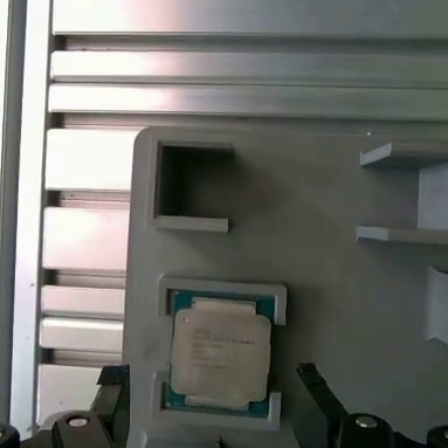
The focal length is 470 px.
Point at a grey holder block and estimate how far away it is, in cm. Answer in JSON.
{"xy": [445, 172], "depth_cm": 19.1}
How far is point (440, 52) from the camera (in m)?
0.223
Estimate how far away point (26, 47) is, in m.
0.239
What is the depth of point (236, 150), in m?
0.222
